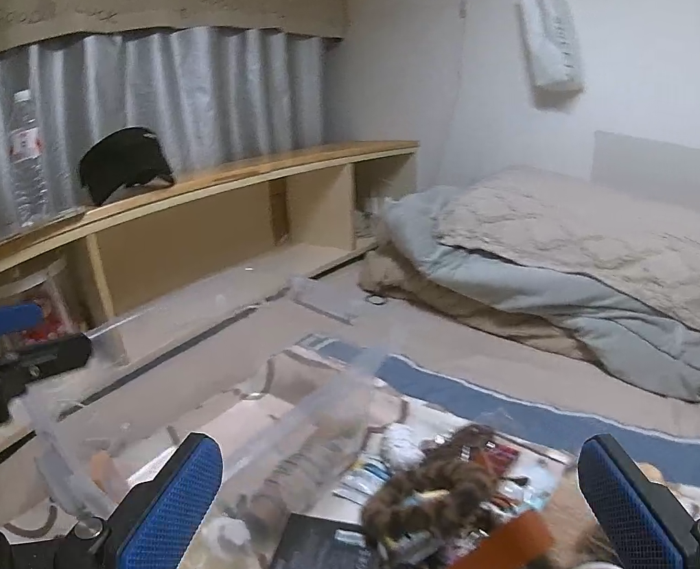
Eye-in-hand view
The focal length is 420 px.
Of pixel (x=344, y=110) and pixel (x=190, y=180), which one is farther from the camera?
A. pixel (x=190, y=180)
B. pixel (x=344, y=110)
B. pixel (x=344, y=110)
What's the camera's distance to pixel (x=615, y=482)?
A. 7.9 cm
B. 12.7 cm
C. 20.6 cm
A. 7.9 cm
Compute the depth of pixel (x=603, y=62) in camera coordinates.
A. 43.1 cm
B. 21.8 cm
C. 11.0 cm
D. 85.3 cm
D. 85.3 cm
How far off is pixel (x=616, y=375) from whoever took this picture?
A. 62.3 cm
B. 89.2 cm
A. 62.3 cm
Let me know the depth of pixel (x=208, y=140).
A. 148.6 cm
B. 311.3 cm
C. 102.7 cm
D. 215.1 cm
C. 102.7 cm
How far is pixel (x=208, y=140) to pixel (x=615, y=482)?
A. 112.8 cm
B. 63.5 cm
A. 112.8 cm
